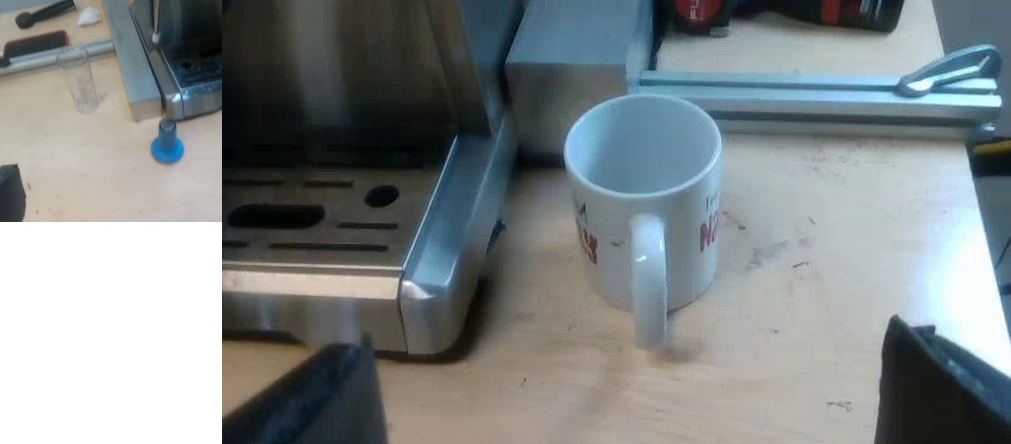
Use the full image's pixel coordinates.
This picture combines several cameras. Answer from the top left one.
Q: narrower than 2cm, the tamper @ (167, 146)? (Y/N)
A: N
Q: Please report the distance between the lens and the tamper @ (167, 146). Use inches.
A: Approx. 16.3in
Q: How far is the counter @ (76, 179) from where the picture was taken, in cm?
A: Approx. 43.9cm
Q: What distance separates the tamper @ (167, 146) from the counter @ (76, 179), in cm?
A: Approx. 14.8cm
